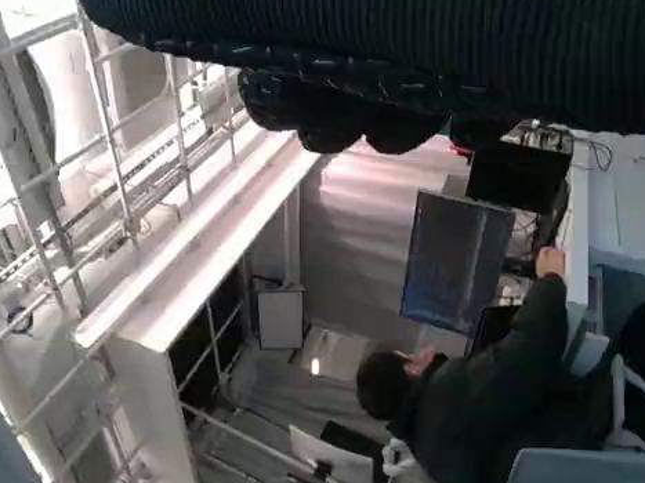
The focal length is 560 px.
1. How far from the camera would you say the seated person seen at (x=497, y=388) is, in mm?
Roughly 1235 mm
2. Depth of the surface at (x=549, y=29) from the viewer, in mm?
Roughly 58 mm
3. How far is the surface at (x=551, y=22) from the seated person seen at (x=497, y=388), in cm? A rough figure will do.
Roughly 128 cm
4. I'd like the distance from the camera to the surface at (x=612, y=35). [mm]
Roughly 55 mm
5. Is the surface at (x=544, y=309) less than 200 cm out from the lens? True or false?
True
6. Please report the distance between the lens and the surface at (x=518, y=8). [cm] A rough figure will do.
Roughly 6 cm
